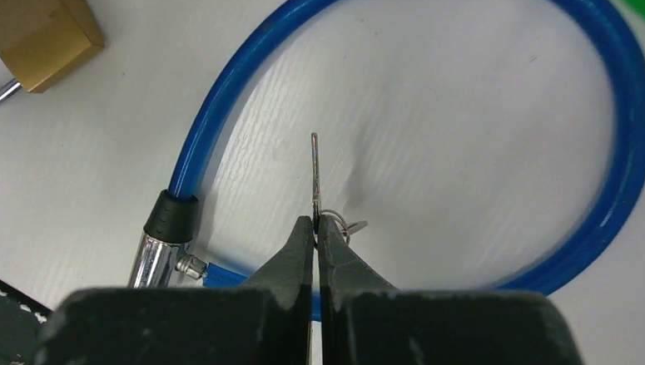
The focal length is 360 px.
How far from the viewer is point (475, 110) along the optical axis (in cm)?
16.2

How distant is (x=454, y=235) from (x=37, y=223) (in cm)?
24.4

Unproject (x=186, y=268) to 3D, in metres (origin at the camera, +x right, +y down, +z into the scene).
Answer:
(-0.072, 0.046, 0.190)

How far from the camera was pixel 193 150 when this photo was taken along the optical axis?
17.9cm

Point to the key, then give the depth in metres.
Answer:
(315, 170), 0.178 metres

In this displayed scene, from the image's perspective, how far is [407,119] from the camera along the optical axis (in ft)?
0.55

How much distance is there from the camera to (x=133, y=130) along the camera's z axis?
19.5 cm

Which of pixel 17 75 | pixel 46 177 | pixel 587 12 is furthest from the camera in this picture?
pixel 46 177

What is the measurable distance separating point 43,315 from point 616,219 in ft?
1.06

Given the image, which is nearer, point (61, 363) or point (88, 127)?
point (61, 363)

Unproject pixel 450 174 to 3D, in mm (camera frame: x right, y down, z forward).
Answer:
(60, -4, 169)

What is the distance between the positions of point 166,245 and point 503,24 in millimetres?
188

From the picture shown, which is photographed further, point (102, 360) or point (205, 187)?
point (205, 187)

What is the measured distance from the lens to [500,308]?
1.31 inches

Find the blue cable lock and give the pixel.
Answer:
(627,130)

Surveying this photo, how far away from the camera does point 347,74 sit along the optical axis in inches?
6.66

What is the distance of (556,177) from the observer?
0.526 feet

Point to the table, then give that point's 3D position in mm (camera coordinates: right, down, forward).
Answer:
(470, 106), at (67, -34, 162)

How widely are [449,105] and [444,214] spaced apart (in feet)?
0.17

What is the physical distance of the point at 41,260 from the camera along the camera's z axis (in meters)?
0.22
